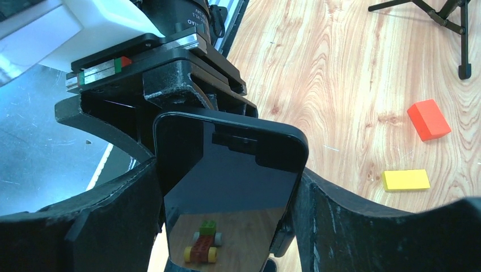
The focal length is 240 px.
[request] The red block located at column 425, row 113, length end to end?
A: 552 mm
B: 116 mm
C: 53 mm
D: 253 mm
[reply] C
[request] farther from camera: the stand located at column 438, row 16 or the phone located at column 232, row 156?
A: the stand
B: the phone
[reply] A
